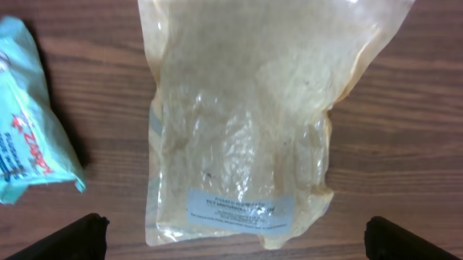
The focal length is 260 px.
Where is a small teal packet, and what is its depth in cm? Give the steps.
Location: (32, 159)
Edges: (5, 17), (34, 184)
Apparent size = sqrt((34 - 5)**2 + (184 - 17)**2) = 169 px
Actual size ~ 11.3 cm
Distance = focal length * actual size / apparent size = 260 * 11.3 / 169 = 17.4 cm
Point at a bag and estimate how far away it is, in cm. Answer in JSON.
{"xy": [261, 54], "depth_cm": 17.6}
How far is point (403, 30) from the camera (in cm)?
17.8
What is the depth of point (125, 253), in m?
0.245
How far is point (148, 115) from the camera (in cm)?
19.7
